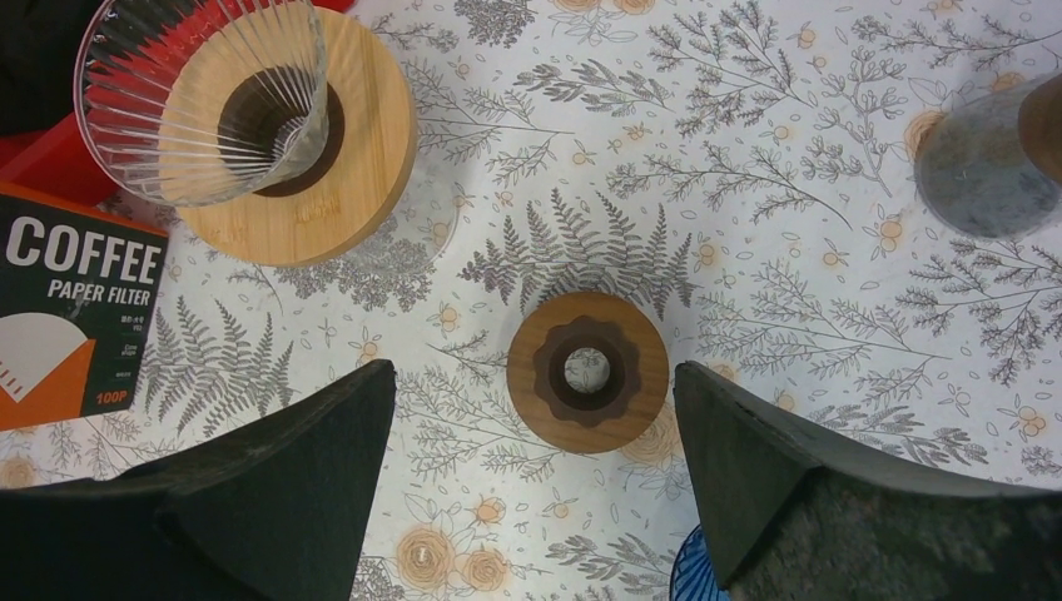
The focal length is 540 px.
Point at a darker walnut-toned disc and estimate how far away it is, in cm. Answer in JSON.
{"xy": [584, 422], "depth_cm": 33.0}
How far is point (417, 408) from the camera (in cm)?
37.0
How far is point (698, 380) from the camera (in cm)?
12.9
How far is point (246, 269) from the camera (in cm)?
39.2
